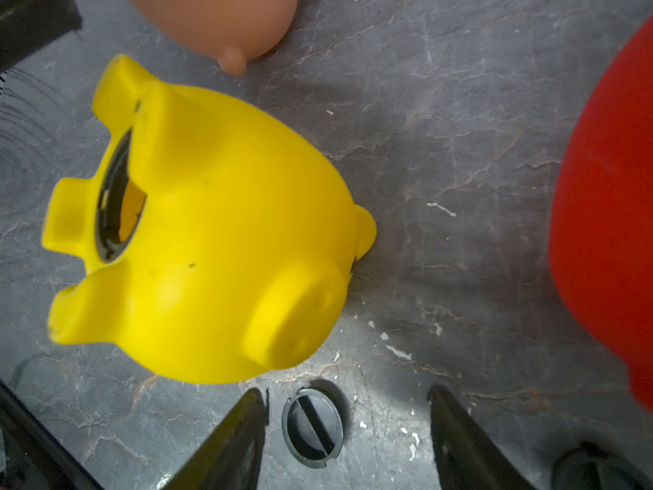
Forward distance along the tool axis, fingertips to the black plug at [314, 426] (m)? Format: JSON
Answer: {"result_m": 0.033}
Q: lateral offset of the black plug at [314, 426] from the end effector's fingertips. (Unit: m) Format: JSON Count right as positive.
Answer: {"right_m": -0.019}
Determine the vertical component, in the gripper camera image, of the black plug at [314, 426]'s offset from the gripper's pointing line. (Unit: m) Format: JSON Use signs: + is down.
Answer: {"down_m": 0.066}
